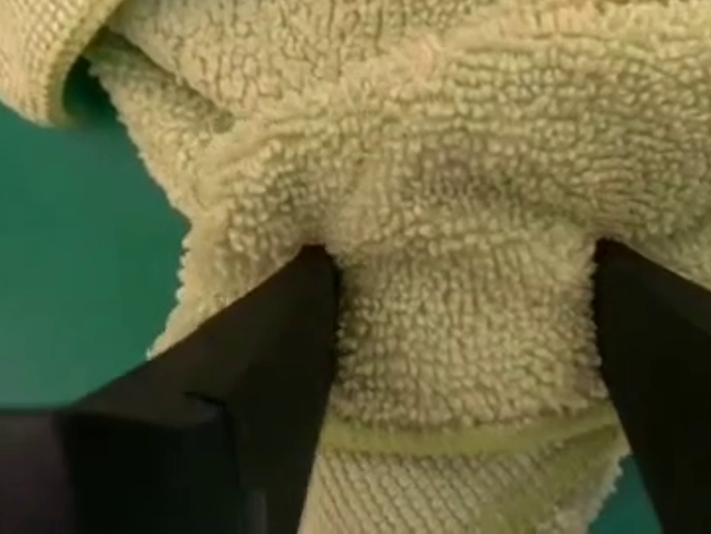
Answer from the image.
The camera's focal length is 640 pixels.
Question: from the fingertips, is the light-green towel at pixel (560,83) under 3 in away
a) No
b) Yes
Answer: b)

